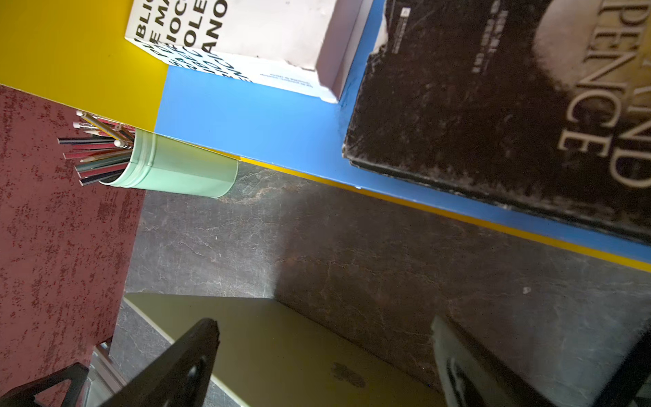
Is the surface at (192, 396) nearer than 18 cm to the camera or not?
yes
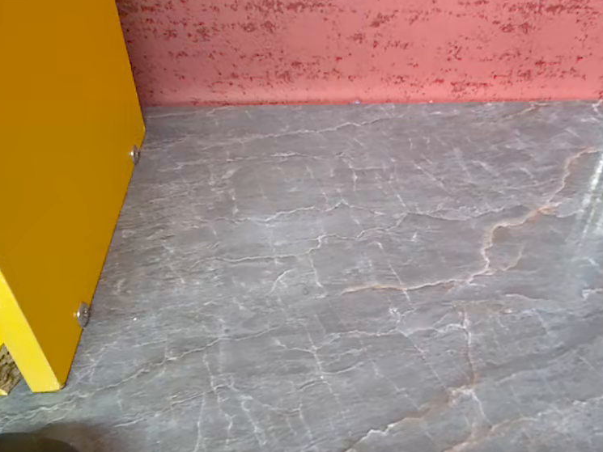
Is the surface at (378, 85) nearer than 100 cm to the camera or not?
yes
